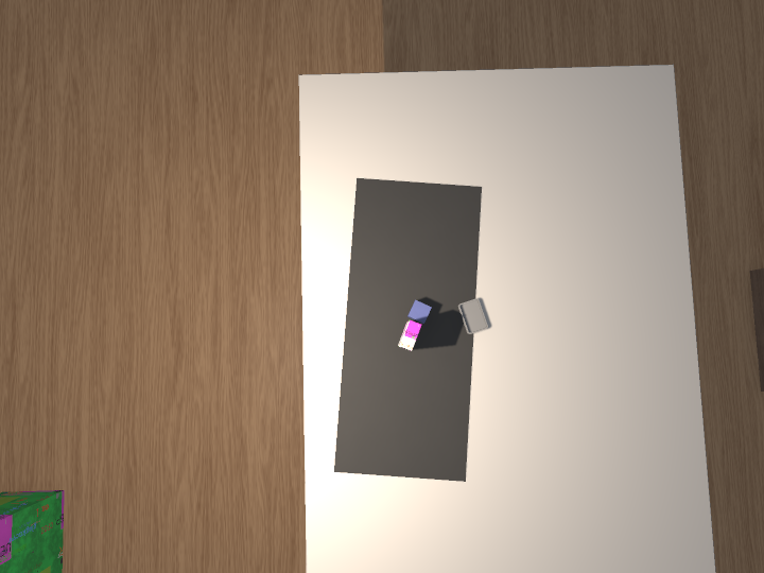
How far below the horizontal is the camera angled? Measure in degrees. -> ~84 deg
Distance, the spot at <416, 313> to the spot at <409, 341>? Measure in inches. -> ~4 inches
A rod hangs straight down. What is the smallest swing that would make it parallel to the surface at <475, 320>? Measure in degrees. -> ~90 deg
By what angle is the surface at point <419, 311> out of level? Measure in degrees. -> ~0 deg
